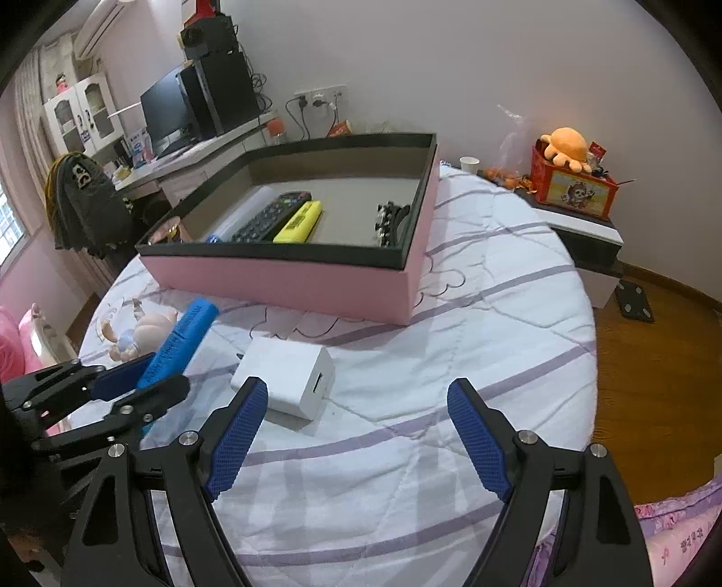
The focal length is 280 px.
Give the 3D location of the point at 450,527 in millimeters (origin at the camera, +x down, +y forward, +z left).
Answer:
(101, 94, -44)

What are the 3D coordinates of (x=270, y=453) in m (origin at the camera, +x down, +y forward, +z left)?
(0.079, 0.134, 0.047)

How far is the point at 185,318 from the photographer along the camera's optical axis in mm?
157

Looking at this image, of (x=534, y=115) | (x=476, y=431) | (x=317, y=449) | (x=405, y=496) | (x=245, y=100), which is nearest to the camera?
(x=476, y=431)

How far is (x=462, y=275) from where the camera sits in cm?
19.6

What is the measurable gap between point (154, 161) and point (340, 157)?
62.01 inches

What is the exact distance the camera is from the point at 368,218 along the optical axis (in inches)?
10.32

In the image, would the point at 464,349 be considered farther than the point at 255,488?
Yes

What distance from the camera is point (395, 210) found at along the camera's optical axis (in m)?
0.241

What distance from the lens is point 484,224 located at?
0.762ft

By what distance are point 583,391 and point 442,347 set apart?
3.91 inches

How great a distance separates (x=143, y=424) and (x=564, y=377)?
0.236m

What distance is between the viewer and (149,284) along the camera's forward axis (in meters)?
0.269

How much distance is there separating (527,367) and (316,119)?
128.3cm

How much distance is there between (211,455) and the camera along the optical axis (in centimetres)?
6.4

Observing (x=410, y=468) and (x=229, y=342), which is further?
(x=229, y=342)

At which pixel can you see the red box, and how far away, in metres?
(570,190), 0.693 metres

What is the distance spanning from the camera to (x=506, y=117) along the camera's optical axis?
0.712 metres
